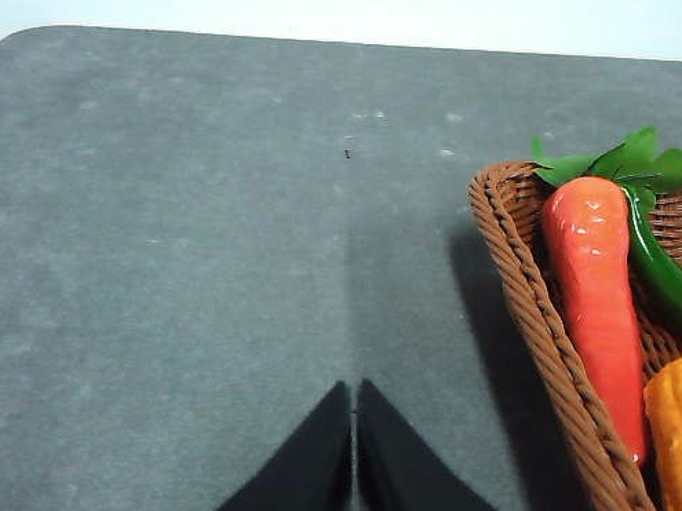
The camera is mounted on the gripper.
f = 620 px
<question>What is the true 3D distance from the surface at column 412, row 262 to the surface at column 121, row 132?</question>
<answer>0.262 m</answer>
<question>Which one is more in the foreground, the surface at column 230, row 152 or the surface at column 575, row 2?</question>
<answer>the surface at column 230, row 152</answer>
<question>How far into the scene is the surface at column 121, row 132, counting from the camera?</question>
<answer>0.489 m</answer>
<question>Which is the more faraway one, the surface at column 80, row 420 or the surface at column 412, row 262?</question>
<answer>the surface at column 412, row 262</answer>
<question>Estimate the camera's range to the surface at column 498, row 405.</question>
<answer>0.280 m</answer>
<question>Quick one: depth of the surface at column 423, row 345?</question>
<answer>0.311 m</answer>
